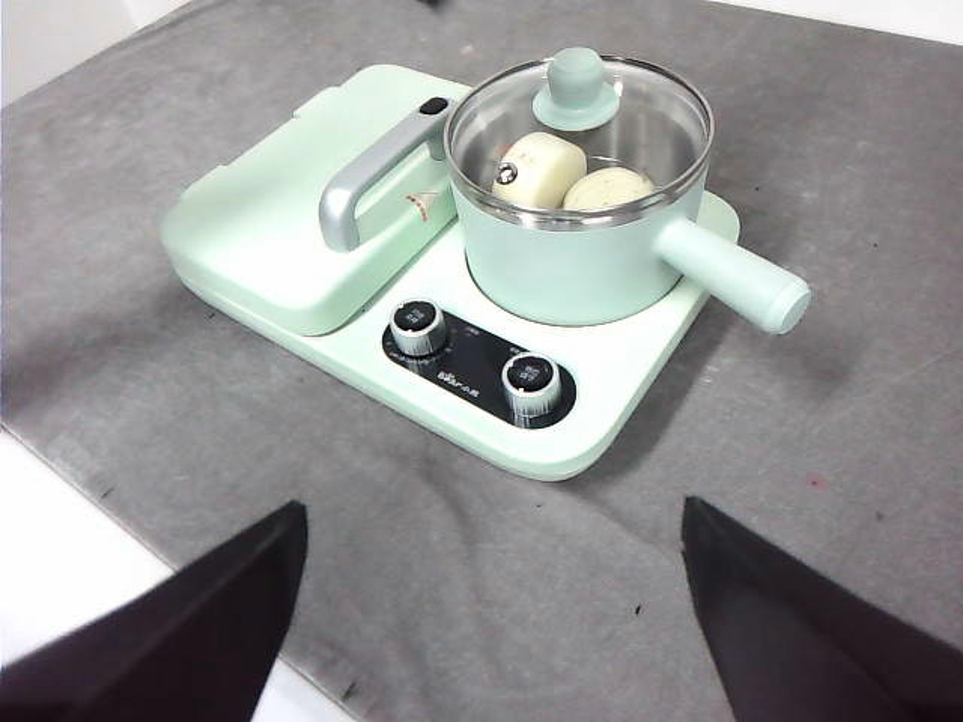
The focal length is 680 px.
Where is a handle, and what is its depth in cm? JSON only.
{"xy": [419, 128], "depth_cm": 45.3}
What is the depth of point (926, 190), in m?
0.544
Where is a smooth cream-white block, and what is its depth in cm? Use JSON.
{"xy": [543, 164], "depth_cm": 39.4}
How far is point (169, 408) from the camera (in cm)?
48.6
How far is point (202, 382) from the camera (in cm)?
49.8
